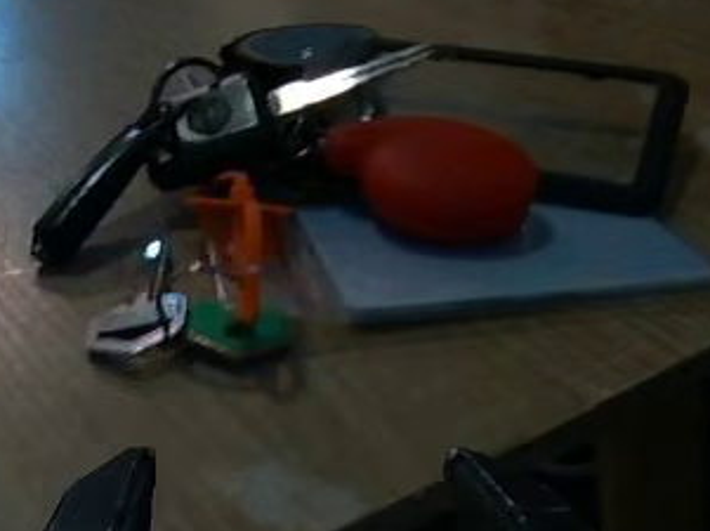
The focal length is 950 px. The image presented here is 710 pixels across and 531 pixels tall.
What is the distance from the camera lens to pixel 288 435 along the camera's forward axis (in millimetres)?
198

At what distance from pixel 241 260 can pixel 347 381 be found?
39 millimetres

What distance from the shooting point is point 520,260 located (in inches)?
10.19

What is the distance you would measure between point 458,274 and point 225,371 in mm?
70

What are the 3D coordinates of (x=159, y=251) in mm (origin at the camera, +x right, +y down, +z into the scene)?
(-54, -4, 259)

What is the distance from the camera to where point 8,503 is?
0.174 meters

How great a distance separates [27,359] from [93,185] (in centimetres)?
6.0

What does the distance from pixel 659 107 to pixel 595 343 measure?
0.387 feet

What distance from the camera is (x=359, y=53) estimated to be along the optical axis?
33.3 cm

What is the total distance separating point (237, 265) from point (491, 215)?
0.234 feet

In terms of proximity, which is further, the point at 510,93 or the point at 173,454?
the point at 510,93

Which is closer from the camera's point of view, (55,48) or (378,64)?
(378,64)

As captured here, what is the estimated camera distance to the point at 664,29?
46.1cm

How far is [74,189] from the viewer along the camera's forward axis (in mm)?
253

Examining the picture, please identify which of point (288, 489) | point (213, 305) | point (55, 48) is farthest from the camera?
point (55, 48)

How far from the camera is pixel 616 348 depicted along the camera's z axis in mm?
233

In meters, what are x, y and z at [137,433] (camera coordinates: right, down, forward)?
(-0.046, 0.036, 0.195)

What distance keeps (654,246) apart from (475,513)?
18.6cm

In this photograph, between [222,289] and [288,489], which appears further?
[222,289]

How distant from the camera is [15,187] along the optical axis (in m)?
0.287

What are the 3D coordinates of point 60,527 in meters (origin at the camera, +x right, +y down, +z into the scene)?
(-0.028, 0.025, 0.084)

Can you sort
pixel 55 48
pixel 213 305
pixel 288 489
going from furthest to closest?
pixel 55 48 → pixel 213 305 → pixel 288 489

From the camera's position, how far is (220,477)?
18.5cm
